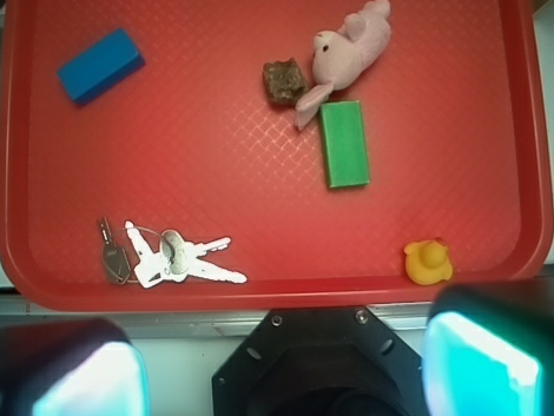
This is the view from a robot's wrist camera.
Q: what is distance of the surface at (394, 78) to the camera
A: Approximately 29.4 cm.
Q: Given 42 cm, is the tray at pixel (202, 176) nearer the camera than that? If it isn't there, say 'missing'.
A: Yes.
